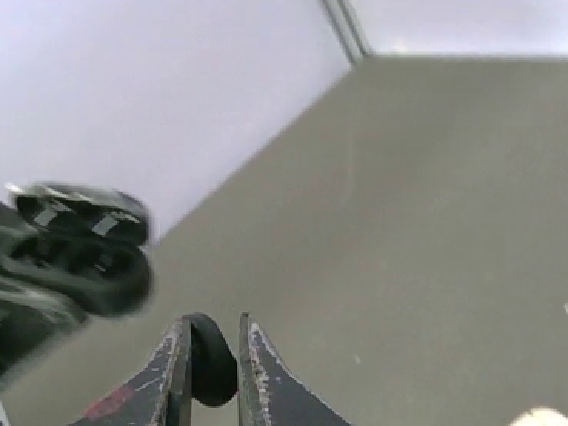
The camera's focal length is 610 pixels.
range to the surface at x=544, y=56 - 715 millimetres
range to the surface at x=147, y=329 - 663 millimetres
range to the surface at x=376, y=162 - 707 millimetres
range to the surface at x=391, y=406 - 444 millimetres
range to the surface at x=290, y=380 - 103 millimetres
